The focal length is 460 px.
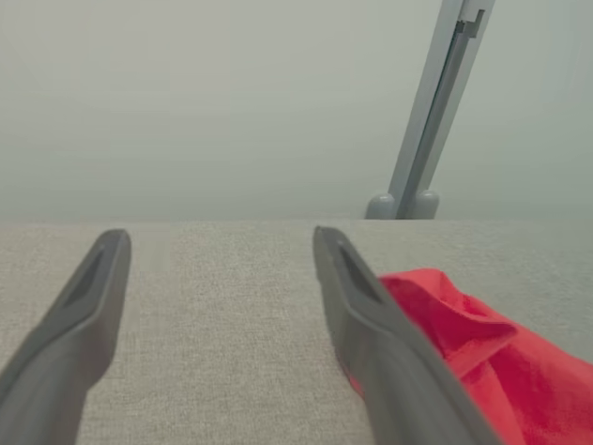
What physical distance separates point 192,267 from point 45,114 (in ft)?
1.154

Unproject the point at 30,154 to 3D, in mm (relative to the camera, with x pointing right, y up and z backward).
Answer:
(-333, 86, -538)

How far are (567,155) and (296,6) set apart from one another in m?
0.495

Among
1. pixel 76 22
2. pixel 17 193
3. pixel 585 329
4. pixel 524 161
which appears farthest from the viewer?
pixel 524 161

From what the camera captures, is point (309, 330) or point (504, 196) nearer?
point (309, 330)

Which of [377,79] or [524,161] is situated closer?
[377,79]

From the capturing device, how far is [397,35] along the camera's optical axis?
0.586m

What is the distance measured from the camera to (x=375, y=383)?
7.7 cm

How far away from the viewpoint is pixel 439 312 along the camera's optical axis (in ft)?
0.740

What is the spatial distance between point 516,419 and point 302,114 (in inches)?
18.59

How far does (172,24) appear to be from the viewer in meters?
0.505

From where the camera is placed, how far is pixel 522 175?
76.9 cm

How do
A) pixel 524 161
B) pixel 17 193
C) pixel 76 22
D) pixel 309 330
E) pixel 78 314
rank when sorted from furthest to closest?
pixel 524 161 → pixel 17 193 → pixel 76 22 → pixel 309 330 → pixel 78 314

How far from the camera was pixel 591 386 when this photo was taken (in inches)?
7.79

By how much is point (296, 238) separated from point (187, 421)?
0.597 feet

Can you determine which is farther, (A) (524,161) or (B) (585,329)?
(A) (524,161)

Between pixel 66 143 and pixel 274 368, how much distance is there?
0.447 metres

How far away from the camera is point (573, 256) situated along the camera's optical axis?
390 millimetres

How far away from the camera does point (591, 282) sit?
1.173ft

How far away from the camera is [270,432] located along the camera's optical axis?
8.19 inches

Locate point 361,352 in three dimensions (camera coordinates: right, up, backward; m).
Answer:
(0.011, -0.022, -0.082)

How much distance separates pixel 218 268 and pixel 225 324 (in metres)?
0.057

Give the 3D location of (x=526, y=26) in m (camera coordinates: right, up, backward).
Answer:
(0.297, 0.255, -0.632)
